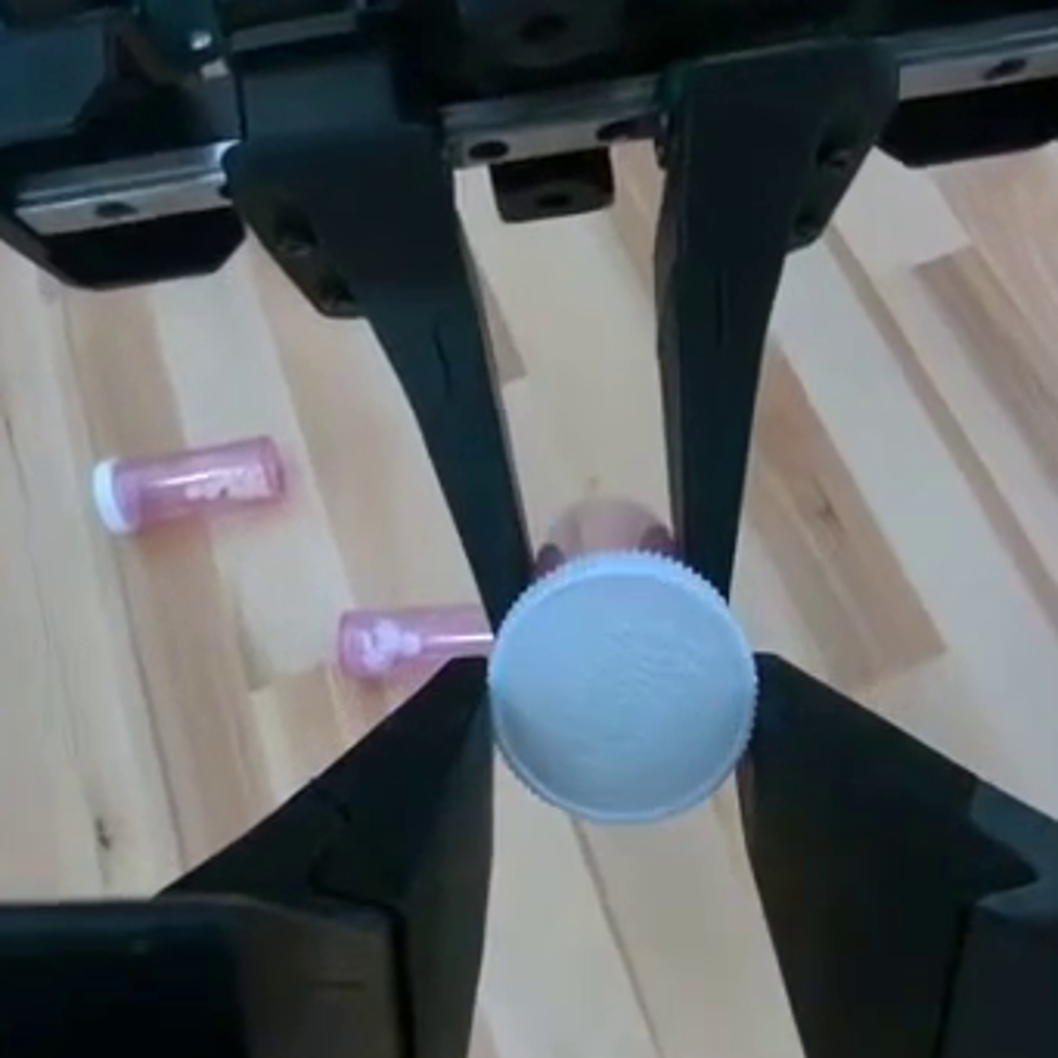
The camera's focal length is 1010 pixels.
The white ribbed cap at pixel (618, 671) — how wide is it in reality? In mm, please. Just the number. 25
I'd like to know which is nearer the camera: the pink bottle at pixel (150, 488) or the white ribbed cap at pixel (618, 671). white ribbed cap
